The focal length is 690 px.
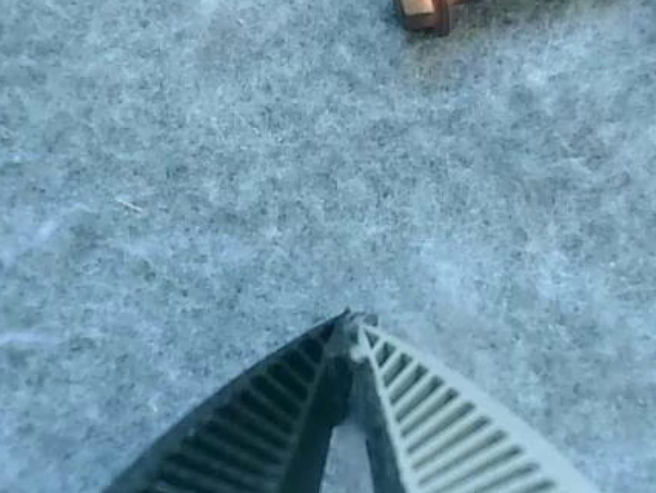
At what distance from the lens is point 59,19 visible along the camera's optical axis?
0.511ft

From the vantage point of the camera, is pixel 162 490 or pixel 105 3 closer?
pixel 162 490

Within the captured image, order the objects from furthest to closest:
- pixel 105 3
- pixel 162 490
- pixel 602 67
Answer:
pixel 105 3
pixel 602 67
pixel 162 490

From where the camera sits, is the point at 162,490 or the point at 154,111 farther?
the point at 154,111

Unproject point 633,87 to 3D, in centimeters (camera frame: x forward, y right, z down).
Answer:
(13.3, 6.1, -3.2)

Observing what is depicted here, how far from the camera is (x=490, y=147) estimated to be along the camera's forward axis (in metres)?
0.137

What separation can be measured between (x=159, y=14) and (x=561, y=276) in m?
0.101

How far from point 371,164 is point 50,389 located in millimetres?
80

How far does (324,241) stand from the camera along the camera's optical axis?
0.141m

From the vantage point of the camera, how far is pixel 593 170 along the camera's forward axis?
0.133 metres

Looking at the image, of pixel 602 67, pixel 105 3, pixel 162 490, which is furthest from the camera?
pixel 105 3

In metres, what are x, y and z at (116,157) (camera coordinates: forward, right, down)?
(0.151, -0.044, -0.019)

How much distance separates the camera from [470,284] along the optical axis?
0.136m

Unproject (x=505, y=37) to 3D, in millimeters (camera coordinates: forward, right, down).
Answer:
(138, 36, -42)

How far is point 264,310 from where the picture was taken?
0.468 ft

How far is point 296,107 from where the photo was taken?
0.475ft

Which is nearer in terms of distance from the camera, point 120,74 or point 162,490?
point 162,490

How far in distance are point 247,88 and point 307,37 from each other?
0.054 feet

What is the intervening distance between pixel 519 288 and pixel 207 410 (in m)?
0.064

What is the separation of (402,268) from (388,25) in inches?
1.99

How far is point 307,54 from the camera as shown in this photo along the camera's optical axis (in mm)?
145

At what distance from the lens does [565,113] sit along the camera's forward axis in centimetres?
13.5

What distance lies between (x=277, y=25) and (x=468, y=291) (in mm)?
68
